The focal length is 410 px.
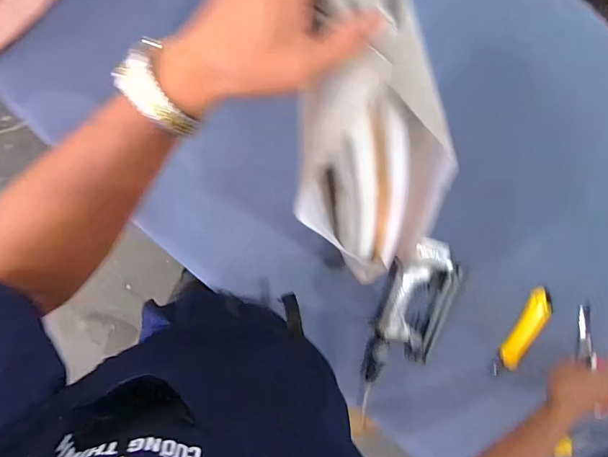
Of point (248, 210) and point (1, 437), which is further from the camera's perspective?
point (248, 210)

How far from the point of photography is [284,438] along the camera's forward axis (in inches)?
15.32

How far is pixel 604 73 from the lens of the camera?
2.431ft

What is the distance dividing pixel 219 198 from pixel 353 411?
42.5 cm

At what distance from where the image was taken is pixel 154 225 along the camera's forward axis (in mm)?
670

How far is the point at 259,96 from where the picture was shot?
265 mm

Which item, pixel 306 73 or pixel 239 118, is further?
pixel 239 118

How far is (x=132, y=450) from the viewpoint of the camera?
22.9 centimetres

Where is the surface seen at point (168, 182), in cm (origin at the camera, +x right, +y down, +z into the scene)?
(-21.8, -7.2, 66.3)

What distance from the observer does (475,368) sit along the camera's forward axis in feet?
2.295

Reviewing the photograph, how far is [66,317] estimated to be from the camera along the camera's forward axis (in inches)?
59.48

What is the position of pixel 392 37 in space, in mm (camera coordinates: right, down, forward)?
(57, -122, 267)

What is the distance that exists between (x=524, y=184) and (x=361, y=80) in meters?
0.692

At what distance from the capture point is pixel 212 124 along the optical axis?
2.113 ft

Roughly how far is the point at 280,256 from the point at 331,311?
12.6cm

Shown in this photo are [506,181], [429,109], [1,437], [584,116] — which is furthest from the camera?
[506,181]

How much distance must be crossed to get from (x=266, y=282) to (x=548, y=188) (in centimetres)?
58.0

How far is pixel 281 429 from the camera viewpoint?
1.303 ft

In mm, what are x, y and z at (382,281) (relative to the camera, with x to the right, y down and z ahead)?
(130, 88, 656)

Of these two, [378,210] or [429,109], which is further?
[378,210]

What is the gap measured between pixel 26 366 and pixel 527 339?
0.698 meters

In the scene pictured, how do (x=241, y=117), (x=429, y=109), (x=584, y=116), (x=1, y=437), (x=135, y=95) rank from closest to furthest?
(x=1, y=437), (x=135, y=95), (x=429, y=109), (x=241, y=117), (x=584, y=116)

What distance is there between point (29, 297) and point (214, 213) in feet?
1.292
